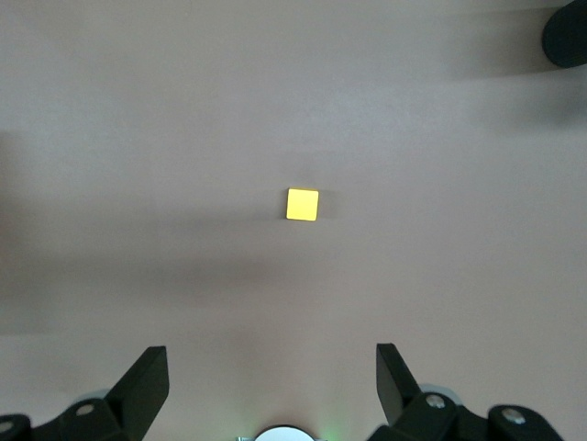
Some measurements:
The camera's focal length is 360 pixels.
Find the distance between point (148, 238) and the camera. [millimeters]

~653 mm

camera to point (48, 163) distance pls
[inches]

~24.9 in

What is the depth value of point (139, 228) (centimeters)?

~65.0 cm

